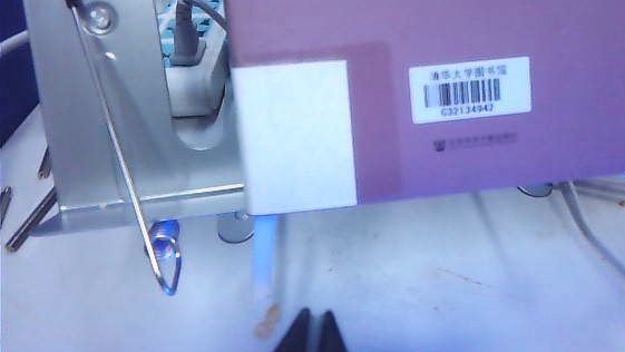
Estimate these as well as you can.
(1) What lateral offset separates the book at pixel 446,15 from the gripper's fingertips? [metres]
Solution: 0.033 m to the right to line up with the book at pixel 446,15.
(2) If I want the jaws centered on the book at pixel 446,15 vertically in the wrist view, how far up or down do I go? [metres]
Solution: Nudge it 0.031 m up.
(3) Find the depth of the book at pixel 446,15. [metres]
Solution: The depth is 0.156 m.
